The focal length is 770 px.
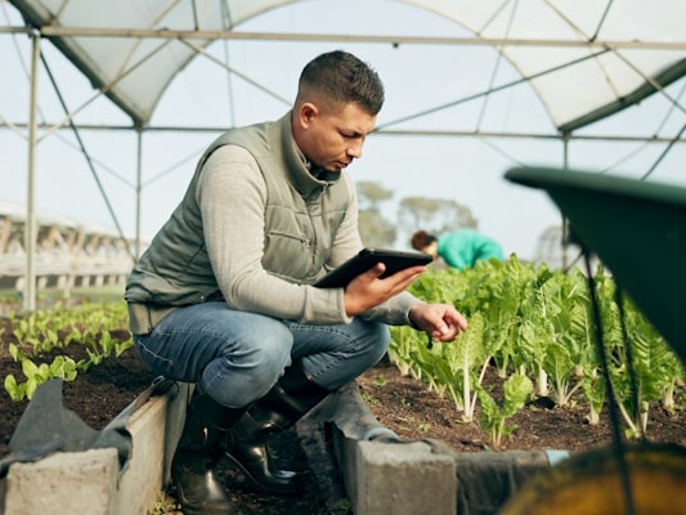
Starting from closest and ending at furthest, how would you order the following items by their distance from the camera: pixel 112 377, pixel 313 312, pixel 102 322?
pixel 313 312, pixel 112 377, pixel 102 322

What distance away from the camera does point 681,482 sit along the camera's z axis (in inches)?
46.1

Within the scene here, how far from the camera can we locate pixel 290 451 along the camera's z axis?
11.3ft

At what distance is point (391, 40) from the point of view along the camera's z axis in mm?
6299

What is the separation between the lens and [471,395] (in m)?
3.09

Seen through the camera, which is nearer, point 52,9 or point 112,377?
point 112,377

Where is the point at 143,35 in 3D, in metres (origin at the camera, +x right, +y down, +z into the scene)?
(-1.60, -1.78, 6.14)

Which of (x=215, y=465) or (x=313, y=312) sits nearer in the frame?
(x=313, y=312)

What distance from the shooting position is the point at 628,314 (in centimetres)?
293

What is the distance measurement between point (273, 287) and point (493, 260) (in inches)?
129

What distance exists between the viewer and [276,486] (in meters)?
2.61

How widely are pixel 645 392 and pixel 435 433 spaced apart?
2.13ft

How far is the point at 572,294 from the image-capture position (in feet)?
10.8

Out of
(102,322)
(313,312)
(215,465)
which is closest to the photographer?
(313,312)

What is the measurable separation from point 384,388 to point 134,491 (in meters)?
1.49

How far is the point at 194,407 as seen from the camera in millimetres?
2369

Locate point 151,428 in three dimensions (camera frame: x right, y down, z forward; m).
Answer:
(-0.59, 0.53, 2.37)

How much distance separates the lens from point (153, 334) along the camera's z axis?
2.35m

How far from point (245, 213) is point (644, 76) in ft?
19.1

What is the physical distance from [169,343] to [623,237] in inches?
60.9

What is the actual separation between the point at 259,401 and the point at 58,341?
208 centimetres

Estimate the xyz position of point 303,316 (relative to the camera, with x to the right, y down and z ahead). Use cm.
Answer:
(-11, 16, 204)
